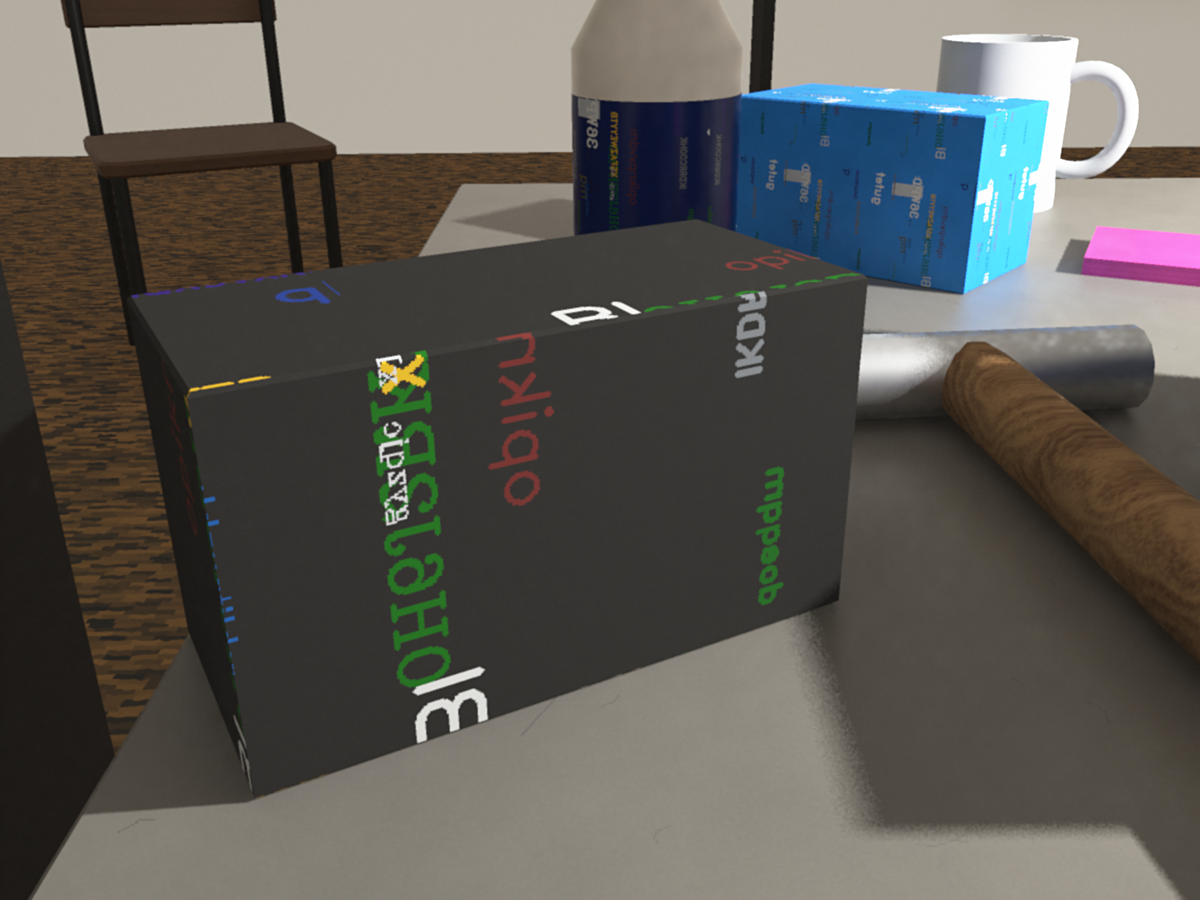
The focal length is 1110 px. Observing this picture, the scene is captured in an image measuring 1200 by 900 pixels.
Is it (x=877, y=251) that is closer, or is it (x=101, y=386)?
(x=877, y=251)

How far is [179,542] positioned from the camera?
21.9cm

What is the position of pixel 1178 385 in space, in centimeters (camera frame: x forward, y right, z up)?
(37.8, 19.6, 2.2)

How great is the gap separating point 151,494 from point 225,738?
1729 mm

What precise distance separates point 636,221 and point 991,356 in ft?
0.423

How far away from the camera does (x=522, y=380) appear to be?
191mm

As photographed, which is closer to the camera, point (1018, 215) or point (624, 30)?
point (624, 30)

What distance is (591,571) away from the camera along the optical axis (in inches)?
8.41

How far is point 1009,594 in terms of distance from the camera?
256 millimetres

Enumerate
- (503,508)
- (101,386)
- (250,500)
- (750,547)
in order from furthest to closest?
(101,386) > (750,547) > (503,508) > (250,500)

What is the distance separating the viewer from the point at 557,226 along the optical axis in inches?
23.96

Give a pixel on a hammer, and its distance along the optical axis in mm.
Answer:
(1057, 442), 278 mm

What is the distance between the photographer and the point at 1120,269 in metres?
0.500

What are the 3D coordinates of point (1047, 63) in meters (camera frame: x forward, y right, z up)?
(0.596, 0.240, 0.207)

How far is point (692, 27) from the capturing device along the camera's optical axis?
0.367 m

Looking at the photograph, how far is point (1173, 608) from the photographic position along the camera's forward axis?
0.224 metres

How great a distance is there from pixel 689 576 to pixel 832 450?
41mm

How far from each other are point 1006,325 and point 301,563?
339mm
